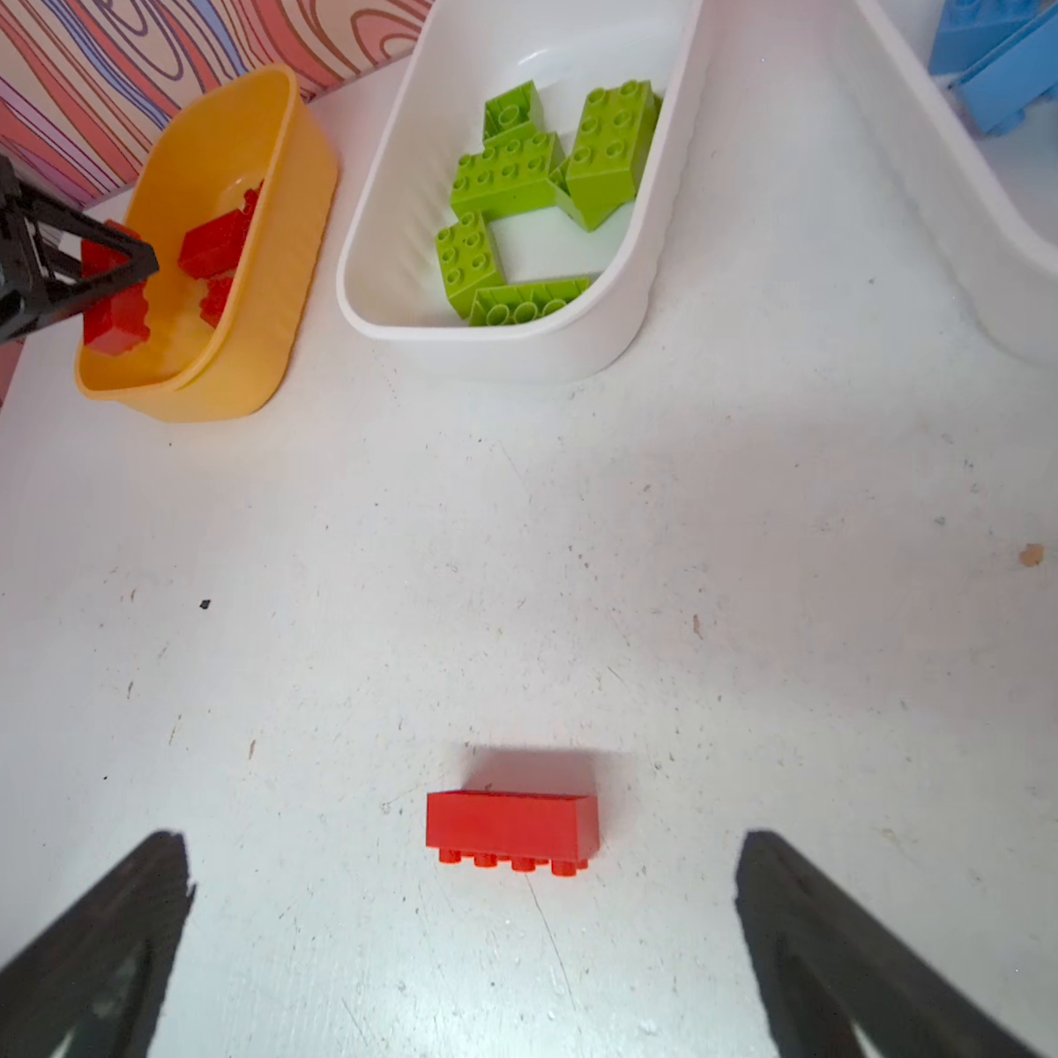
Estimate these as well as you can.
Which way should I push the red lego near <526, 828> to get it closer to the blue brick near <1031, 68>: right or left, from the camera's view?
a. left
b. right
Answer: b
If you removed whichever of the blue brick near <1031, 68> or the lime green lego near <502, 185> is further left in the image, which would remain?
a. the lime green lego
b. the blue brick
Answer: b
Cutting a taut straight cable from the camera to each object, which object, the red lego near <526, 828> or the lime green lego near <502, 185>, gets the shorter cable?
a. the lime green lego
b. the red lego
Answer: b
